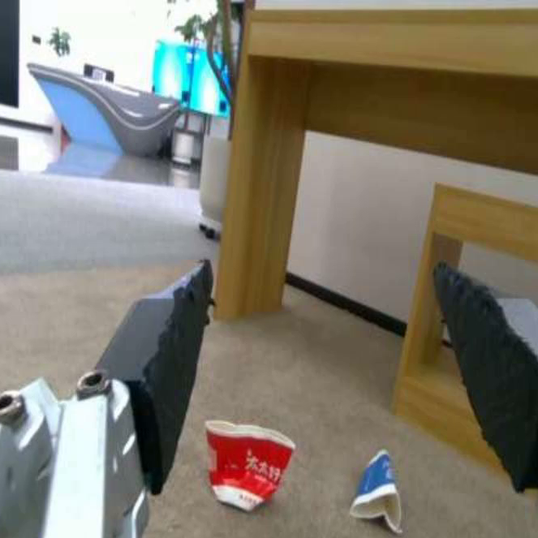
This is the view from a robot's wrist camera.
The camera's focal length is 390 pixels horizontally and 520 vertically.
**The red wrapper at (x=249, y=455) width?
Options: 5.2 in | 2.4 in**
5.2 in

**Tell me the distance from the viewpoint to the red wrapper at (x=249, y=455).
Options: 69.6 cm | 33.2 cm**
69.6 cm

